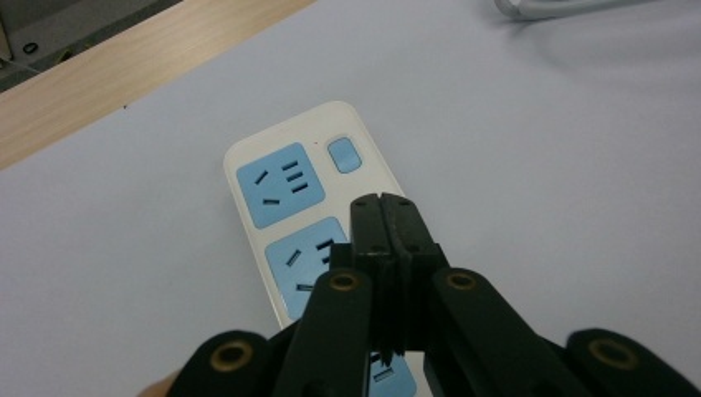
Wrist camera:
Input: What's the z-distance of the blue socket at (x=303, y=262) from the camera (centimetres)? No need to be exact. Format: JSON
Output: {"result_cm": 15}
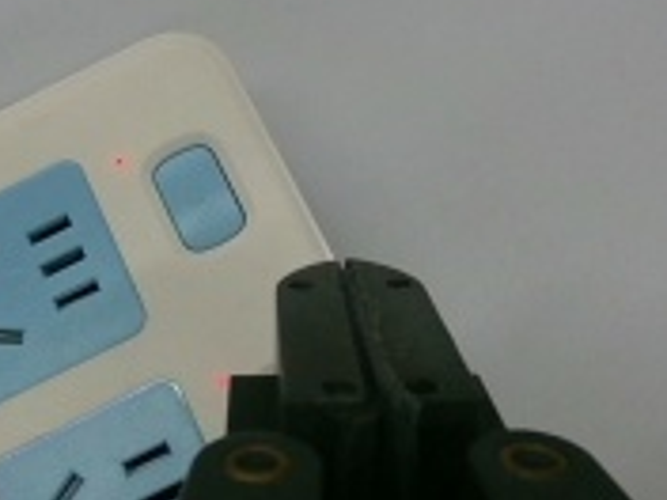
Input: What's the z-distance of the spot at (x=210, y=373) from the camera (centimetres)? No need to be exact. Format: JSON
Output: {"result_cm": 13}
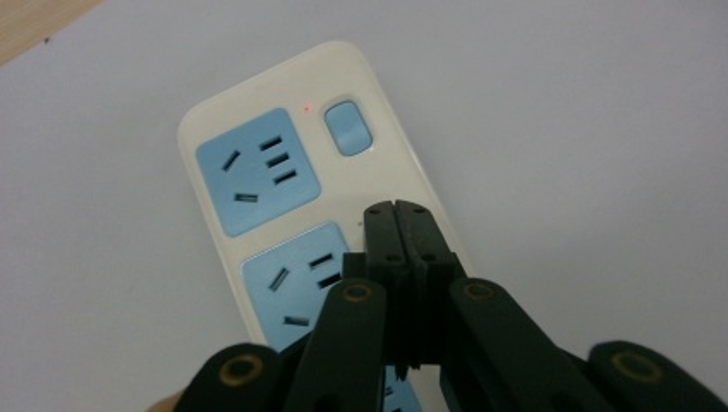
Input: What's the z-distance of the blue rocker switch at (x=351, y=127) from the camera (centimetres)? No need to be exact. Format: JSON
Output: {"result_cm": 12}
